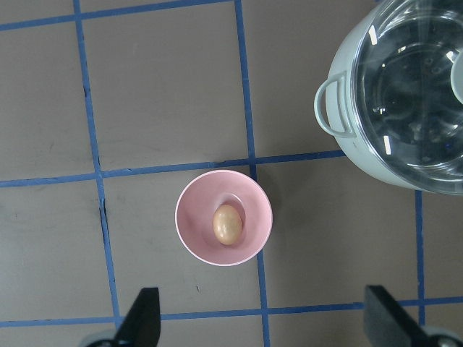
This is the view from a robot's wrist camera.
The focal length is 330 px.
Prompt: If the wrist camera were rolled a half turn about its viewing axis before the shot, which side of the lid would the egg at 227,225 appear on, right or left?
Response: Right.

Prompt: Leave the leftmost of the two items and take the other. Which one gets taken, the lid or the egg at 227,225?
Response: The lid.

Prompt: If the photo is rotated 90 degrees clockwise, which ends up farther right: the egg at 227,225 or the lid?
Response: The lid.

